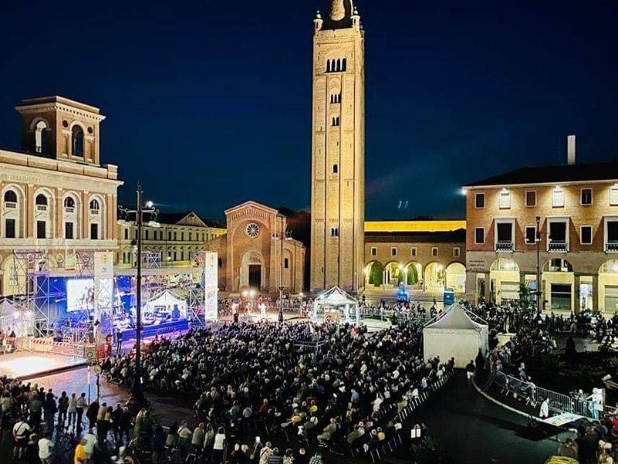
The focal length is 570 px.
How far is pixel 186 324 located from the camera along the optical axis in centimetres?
3675

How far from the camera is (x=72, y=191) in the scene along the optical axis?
4898cm

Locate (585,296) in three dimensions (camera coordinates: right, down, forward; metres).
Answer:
(20.49, 4.75, 41.40)

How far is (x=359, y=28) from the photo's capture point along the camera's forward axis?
57130mm

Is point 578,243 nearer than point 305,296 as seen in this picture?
Yes

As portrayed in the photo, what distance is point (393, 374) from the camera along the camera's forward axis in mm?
19002

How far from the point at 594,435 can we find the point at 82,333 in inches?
1018

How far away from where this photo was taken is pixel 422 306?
46.6 m

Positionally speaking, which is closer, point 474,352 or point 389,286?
point 474,352

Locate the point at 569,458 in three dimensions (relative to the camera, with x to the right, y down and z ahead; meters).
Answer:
(5.31, 4.63, 11.31)

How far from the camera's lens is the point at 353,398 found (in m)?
16.0

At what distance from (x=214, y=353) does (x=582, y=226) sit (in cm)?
3100

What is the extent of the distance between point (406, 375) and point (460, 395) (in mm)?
2084

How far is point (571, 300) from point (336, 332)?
71.7 feet

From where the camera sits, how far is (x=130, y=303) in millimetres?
38965

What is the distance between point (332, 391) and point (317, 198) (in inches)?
1593

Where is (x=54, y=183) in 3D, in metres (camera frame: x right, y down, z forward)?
(-20.67, -3.93, 47.15)

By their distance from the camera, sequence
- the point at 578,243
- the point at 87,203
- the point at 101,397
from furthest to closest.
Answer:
the point at 87,203, the point at 578,243, the point at 101,397

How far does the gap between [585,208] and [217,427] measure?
1405 inches

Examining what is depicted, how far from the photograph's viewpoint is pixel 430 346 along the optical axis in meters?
23.9

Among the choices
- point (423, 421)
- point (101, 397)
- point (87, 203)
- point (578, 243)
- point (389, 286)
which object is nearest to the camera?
point (423, 421)

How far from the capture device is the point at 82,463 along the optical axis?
12.2 m

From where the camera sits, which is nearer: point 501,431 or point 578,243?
point 501,431
